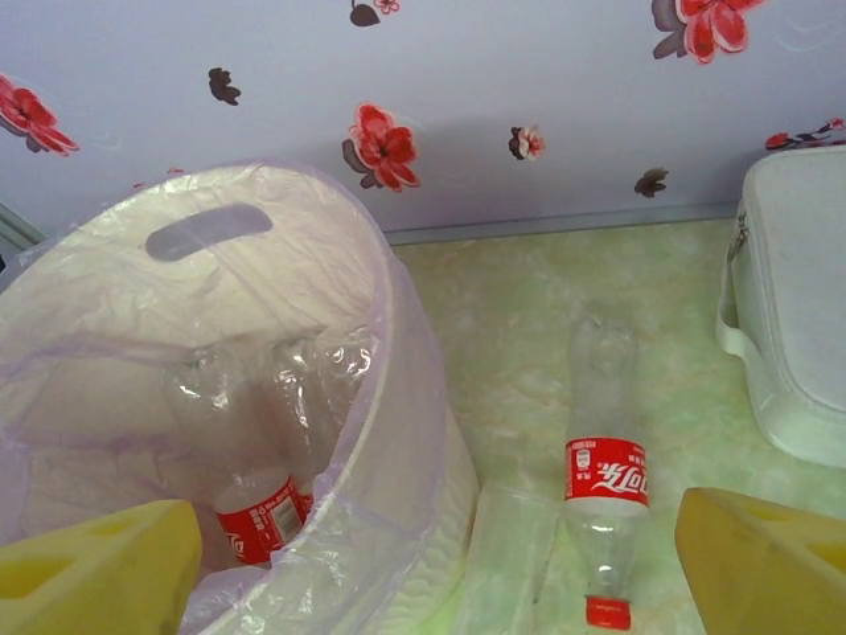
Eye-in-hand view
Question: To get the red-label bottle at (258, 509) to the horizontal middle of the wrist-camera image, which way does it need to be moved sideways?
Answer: right

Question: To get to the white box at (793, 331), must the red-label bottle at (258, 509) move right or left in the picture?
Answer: right

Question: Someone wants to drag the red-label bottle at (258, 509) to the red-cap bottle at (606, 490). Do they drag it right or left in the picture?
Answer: right

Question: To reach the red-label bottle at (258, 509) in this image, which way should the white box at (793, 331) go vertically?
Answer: down

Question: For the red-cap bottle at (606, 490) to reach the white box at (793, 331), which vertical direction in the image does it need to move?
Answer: up

